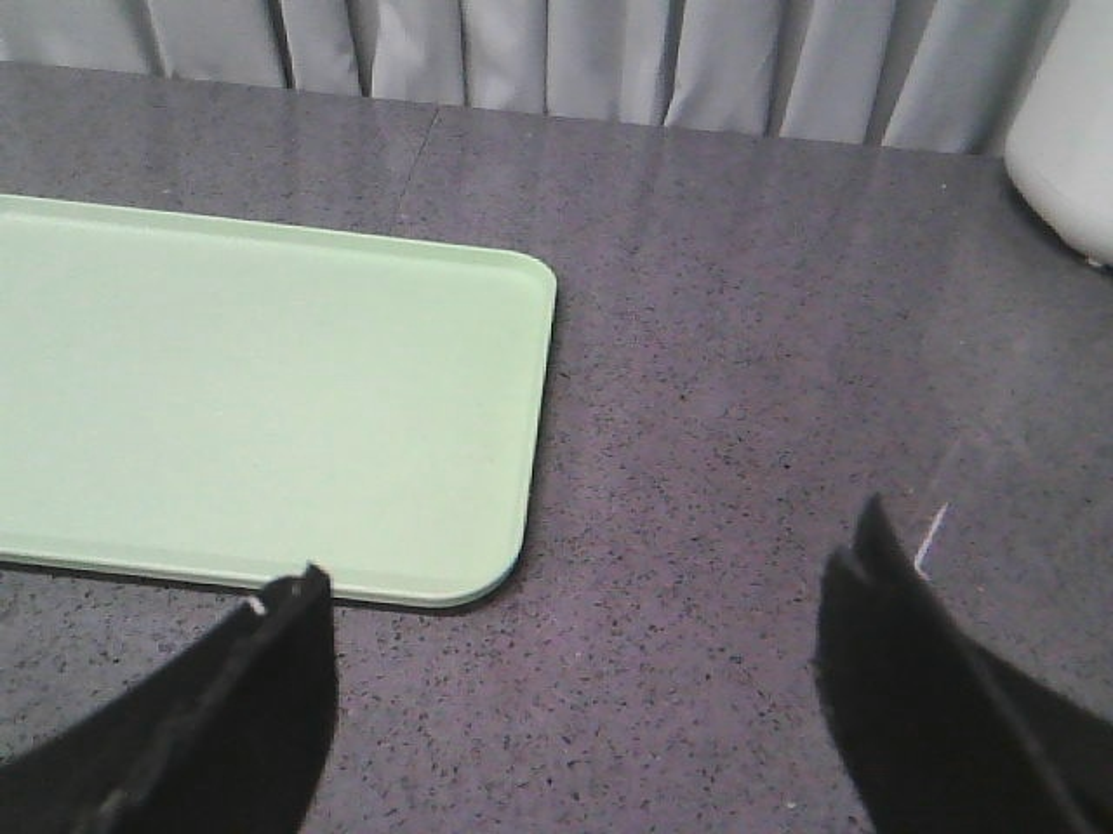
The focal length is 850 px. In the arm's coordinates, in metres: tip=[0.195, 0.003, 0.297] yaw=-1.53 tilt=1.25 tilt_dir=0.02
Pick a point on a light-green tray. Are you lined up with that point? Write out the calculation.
Light-green tray: pixel (240, 400)
Going straight down, the gripper lands: below the picture
Gap right in the picture: about -0.149 m
Gap up in the picture: about 0.258 m
Picture right, in the arm's axes = (cos(yaw), sin(yaw)) = (cos(-1.53), sin(-1.53)) = (0.041, -0.999)
Picture up, in the arm's axes = (-sin(yaw), cos(yaw)) = (0.999, 0.041)
Move = gap right * picture right + gap up * picture up = -0.149 * (0.041, -0.999) + 0.258 * (0.999, 0.041) = (0.252, 0.159) m
New position = tip + move = (0.195, 0.003) + (0.252, 0.159) = (0.447, 0.162) m
Length of the move = sqrt(0.252^2 + 0.159^2) = 0.298 m
Lined up (within 0.02 m)? 0.298 >= 0.02, so no
